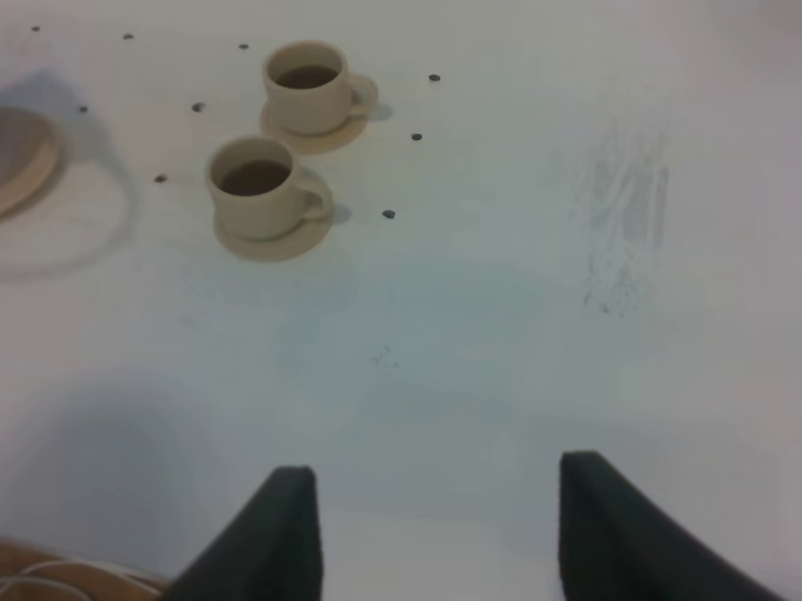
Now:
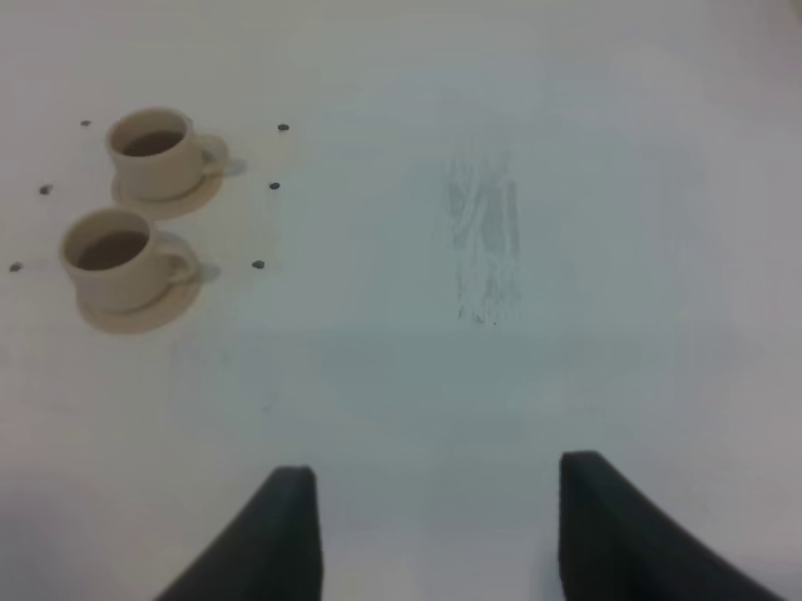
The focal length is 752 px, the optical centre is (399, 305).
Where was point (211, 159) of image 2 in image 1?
[359, 101]
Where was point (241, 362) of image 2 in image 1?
[358, 308]
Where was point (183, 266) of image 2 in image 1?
[318, 203]
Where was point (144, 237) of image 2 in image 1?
[286, 169]
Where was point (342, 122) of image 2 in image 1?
[496, 80]
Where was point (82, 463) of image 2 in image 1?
[198, 377]
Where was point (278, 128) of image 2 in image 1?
[429, 78]
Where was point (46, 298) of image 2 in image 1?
[186, 213]
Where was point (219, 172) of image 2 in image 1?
[365, 115]
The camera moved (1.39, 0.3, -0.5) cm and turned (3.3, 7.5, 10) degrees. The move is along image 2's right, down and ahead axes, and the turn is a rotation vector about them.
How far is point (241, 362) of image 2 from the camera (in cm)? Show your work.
In image 1: (358, 308)
Lens distortion: small
Corrected for the turn = (358, 308) rotated by (-3.3, -7.5, -10) degrees = (263, 367)
Disparity in x = 263 − 241 = 22 px
Pixels from centre = 263 − 399 = -136 px
Depth = (focal length × move right − pixels from centre × move ahead) ÷ disparity = (752 × 1.39 − (-136) × (-0.5)) ÷ 22 = (1045.28 − 68) ÷ 22 = 977.28 ÷ 22 = 44.4 cm
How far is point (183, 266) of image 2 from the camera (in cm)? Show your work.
In image 1: (318, 203)
Lens distortion: small
Corrected for the turn = (318, 203) rotated by (-3.3, -7.5, -10) degrees = (204, 269)
Disparity in x = 204 − 183 = 21 px
Pixels from centre = 204 − 399 = -195 px
Depth = (focal length × move right − pixels from centre × move ahead) ÷ disparity = (752 × 1.39 − (-195) × (-0.5)) ÷ 21 = (1045.28 − 97.5) ÷ 21 = 947.78 ÷ 21 = 45.1 cm
